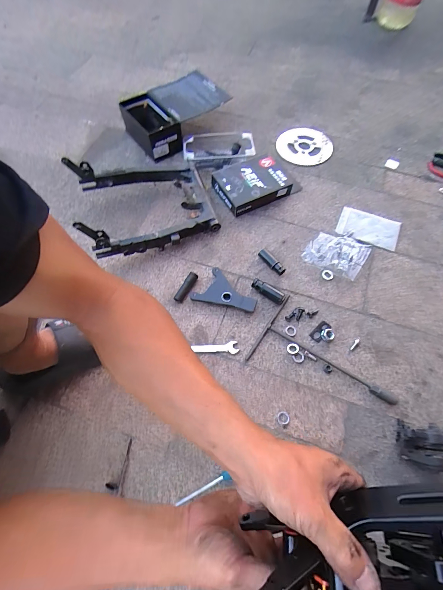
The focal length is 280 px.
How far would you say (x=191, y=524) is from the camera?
0.871ft

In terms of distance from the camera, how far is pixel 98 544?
250mm

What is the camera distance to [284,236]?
714 millimetres

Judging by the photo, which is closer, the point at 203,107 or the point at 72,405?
the point at 72,405

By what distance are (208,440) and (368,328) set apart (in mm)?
500

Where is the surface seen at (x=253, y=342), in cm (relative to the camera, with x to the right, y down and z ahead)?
(6.8, 10.1, 59.3)

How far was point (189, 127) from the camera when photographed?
0.852 m

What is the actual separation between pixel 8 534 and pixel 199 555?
0.553ft

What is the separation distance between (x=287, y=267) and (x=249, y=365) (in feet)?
0.841

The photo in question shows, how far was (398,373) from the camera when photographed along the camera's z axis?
56.2 cm

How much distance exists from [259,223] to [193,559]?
65.3cm

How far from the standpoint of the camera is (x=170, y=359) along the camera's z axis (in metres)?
0.257

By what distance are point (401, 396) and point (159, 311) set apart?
52.2 cm

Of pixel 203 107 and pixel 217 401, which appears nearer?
pixel 217 401

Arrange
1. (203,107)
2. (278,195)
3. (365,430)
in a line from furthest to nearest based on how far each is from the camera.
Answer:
(203,107) → (278,195) → (365,430)

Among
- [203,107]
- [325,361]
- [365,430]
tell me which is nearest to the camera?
[365,430]

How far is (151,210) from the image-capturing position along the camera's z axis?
75.5cm

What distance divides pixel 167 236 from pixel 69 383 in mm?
379

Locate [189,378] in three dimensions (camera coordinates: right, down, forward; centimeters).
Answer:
(-3.0, 7.6, 25.3)

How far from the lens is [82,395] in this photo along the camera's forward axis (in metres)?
0.546

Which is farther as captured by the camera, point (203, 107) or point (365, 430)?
point (203, 107)

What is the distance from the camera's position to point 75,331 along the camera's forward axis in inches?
21.07

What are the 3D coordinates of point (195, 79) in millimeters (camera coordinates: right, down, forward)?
(-78, -636, 815)
